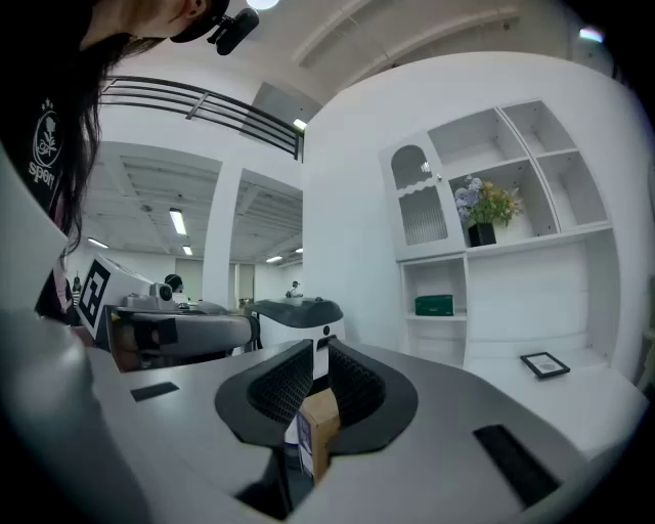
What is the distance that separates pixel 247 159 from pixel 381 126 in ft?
4.48

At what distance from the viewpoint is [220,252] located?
111.7 centimetres

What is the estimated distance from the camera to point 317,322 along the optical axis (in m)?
0.79

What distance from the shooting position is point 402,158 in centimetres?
67.2

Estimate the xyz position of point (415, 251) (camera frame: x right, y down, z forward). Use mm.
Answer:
(378, -43, 619)

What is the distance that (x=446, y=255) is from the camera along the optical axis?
0.53 meters

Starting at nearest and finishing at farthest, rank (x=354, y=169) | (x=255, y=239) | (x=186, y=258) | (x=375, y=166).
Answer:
(x=375, y=166) → (x=354, y=169) → (x=255, y=239) → (x=186, y=258)

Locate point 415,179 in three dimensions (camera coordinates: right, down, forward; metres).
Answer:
(0.414, -0.387, 0.628)

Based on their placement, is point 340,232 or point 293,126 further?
point 293,126

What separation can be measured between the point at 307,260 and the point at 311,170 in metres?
1.13

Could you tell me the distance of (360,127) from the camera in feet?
4.00

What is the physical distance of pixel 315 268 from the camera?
5.013ft

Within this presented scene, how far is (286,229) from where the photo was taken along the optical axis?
3.48 metres

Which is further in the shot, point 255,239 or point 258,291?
point 258,291

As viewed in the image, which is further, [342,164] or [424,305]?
[342,164]

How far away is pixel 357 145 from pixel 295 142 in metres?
1.41

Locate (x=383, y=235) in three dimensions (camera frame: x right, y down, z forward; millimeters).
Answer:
(378, -172, 1012)

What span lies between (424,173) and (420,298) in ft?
1.87

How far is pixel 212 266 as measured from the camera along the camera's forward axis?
1.05m

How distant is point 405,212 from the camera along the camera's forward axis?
2.173ft

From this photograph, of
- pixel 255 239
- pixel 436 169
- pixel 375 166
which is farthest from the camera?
pixel 255 239

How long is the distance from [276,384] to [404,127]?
150.0cm

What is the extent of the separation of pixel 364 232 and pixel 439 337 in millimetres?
834
